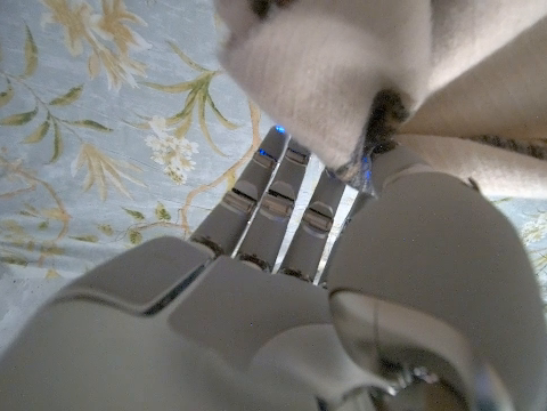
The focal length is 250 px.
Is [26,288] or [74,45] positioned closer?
[74,45]

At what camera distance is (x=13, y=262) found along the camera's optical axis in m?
0.628

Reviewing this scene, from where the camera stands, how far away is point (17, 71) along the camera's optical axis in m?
0.371

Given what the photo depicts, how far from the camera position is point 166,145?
1.347ft

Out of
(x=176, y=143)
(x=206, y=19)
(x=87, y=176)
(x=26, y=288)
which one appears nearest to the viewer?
(x=206, y=19)

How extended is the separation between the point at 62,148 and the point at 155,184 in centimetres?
12.9

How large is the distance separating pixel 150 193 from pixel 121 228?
11.6 cm

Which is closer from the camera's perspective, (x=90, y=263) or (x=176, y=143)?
(x=176, y=143)

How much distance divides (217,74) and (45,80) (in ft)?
0.711

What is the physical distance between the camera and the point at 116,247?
56.6 cm

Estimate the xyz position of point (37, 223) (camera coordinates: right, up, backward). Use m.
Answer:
(-0.428, -0.032, -0.543)

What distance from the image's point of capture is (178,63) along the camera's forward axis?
0.338 metres

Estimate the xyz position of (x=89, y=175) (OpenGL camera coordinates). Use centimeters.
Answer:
(-28.8, 4.4, -46.0)

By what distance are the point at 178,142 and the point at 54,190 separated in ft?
0.807

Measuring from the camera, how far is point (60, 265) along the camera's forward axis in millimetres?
622

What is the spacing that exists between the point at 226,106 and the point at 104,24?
0.145 metres

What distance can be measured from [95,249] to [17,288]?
286 millimetres

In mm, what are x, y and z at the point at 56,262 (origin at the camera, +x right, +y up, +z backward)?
(-451, -112, -615)

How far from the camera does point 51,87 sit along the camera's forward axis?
37.8cm

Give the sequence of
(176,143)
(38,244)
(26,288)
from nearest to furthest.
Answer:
(176,143) < (38,244) < (26,288)

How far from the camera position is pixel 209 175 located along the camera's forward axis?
17.08 inches

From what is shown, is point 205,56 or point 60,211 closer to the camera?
point 205,56

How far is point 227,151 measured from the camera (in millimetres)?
404
